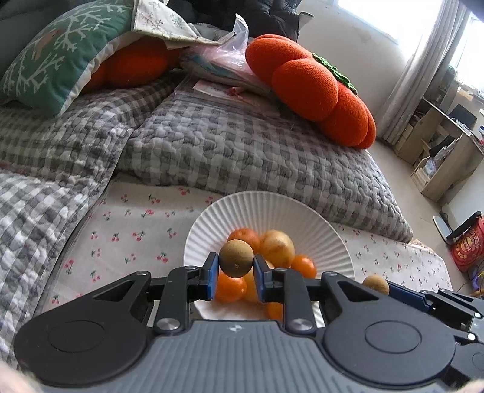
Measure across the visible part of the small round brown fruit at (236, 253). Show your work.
Actual size ~ 2.5 cm
Edges: (236, 239), (236, 278)
Size in pixels = 278 - 239 = 39 px
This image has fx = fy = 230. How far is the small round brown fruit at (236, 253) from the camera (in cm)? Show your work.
Depth = focal length * actual size / size in pixels = 230 * 2.5 / 39 = 14.7 cm
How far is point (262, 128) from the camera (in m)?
0.380
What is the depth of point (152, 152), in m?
0.299
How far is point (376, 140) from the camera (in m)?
1.872
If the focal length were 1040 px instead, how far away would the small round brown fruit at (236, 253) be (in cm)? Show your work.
Depth = focal length * actual size / size in pixels = 1040 * 2.5 / 39 = 66.7 cm
